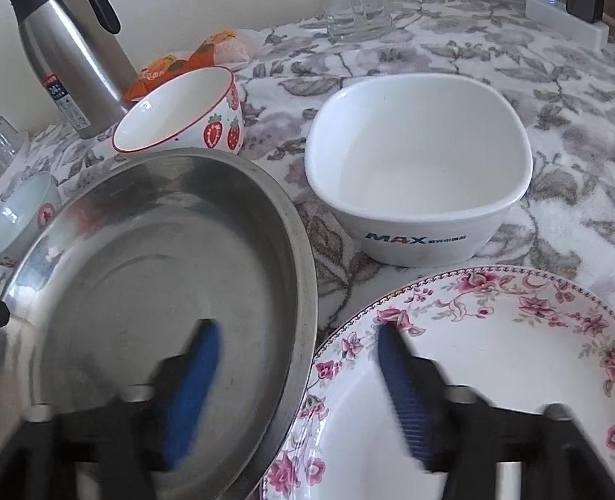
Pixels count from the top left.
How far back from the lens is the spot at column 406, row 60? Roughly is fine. 295 mm.
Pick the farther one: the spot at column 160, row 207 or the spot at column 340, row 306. The spot at column 160, row 207.
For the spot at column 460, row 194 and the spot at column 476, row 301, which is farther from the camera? The spot at column 460, row 194.
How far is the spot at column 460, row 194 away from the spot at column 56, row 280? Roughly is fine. 280 mm.
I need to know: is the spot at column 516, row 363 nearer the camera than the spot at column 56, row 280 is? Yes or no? Yes.
